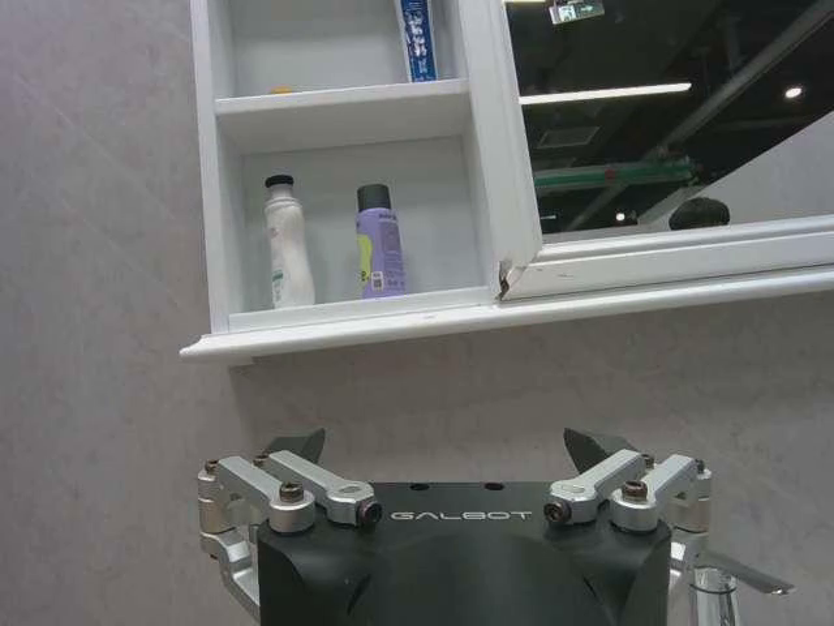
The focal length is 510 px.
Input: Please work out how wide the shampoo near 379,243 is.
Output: 0.041 m
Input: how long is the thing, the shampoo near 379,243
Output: Estimated 0.120 m.
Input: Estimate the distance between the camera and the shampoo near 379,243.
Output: About 0.514 m from the camera.
